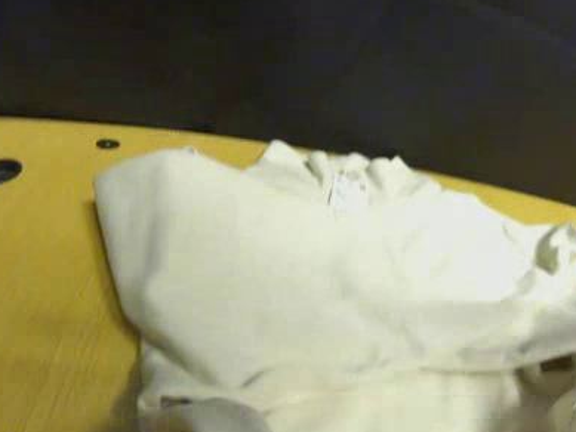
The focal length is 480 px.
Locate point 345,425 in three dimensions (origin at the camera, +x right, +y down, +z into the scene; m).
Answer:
(0.033, 0.128, 0.233)

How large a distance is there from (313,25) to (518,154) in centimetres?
28.8

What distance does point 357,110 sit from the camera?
48.8cm

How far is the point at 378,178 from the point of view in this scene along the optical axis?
1.630 ft

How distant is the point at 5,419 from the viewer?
0.209 m

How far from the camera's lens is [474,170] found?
540 millimetres

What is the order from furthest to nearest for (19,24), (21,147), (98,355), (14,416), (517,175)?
(517,175), (21,147), (19,24), (98,355), (14,416)

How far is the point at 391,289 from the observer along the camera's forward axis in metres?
0.335

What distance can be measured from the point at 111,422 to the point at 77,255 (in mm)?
160

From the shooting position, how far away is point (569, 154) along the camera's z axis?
49.6cm

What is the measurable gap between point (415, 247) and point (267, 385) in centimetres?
20.9

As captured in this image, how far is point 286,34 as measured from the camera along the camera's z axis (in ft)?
1.358

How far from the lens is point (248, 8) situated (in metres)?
0.389

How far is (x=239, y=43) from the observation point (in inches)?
16.66

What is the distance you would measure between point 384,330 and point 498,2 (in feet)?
1.127

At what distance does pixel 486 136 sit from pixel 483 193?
0.280 feet

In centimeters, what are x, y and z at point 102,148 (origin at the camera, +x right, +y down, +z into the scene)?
(-19.5, -8.6, 47.3)

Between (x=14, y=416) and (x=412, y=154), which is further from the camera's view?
(x=412, y=154)

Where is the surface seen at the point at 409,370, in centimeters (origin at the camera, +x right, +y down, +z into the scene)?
(7.7, 10.7, 27.3)

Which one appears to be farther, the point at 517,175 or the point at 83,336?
the point at 517,175

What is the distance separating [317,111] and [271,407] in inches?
14.02

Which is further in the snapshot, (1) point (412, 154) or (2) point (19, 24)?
(1) point (412, 154)

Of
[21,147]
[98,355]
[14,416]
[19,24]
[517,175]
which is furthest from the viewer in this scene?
[517,175]
